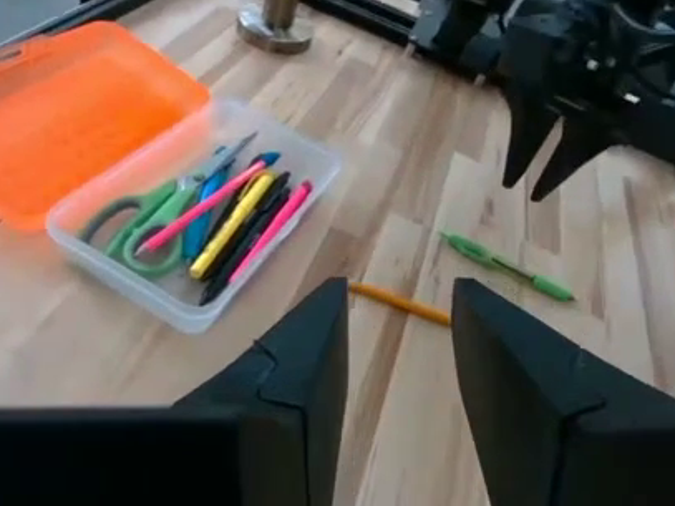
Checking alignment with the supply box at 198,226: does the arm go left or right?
left
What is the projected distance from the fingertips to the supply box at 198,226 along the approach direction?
280 millimeters
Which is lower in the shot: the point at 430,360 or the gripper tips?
the point at 430,360
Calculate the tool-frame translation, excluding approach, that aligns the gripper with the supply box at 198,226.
132 millimeters to the left and 91 millimeters down
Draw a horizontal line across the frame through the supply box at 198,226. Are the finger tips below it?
yes
